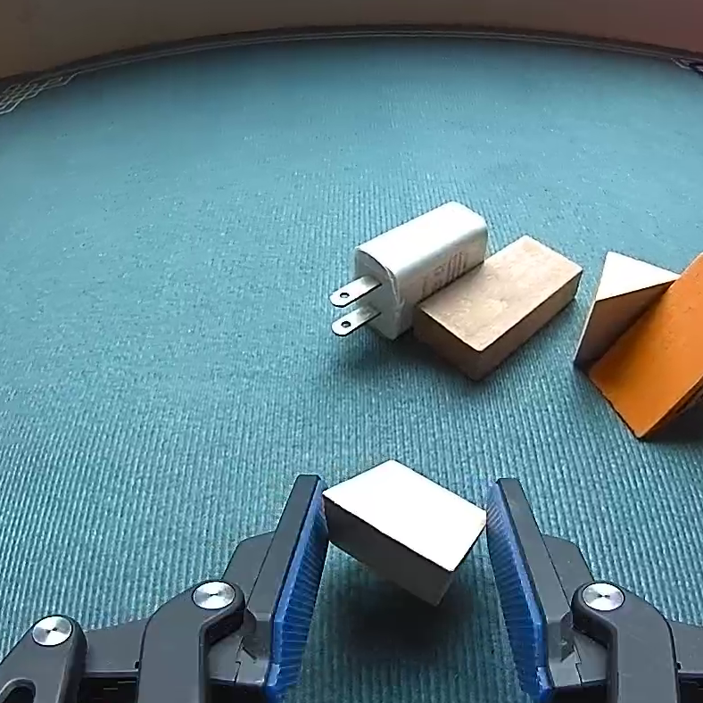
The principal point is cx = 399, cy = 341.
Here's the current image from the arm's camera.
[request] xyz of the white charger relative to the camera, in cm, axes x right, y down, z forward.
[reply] (0.7, -2.9, 16.8)
